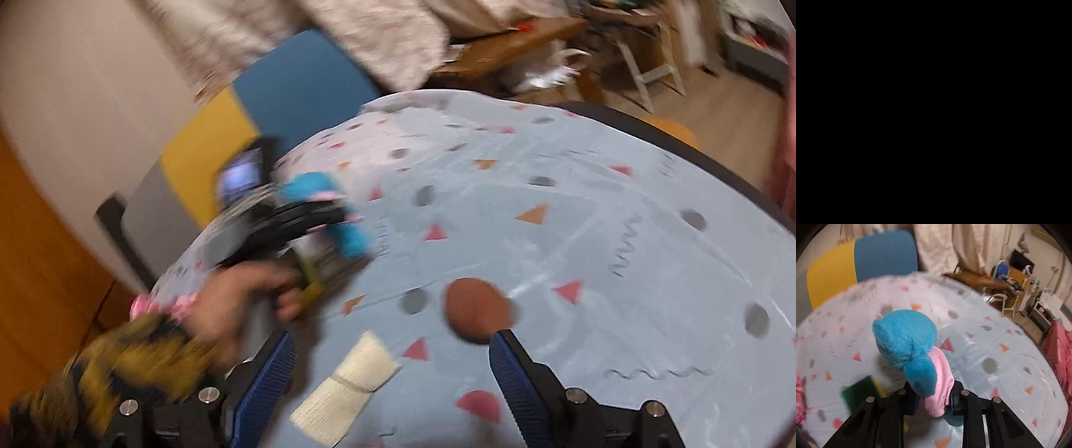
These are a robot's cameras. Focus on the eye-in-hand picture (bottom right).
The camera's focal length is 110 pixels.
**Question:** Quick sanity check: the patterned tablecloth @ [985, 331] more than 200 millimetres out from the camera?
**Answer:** Yes.

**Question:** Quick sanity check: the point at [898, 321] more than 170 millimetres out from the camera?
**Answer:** No.

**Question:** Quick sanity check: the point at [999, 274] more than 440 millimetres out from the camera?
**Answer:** Yes.

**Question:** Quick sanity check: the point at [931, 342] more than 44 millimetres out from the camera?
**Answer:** Yes.

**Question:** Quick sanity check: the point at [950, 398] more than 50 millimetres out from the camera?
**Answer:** Yes.

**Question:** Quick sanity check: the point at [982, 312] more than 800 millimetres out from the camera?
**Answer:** No.

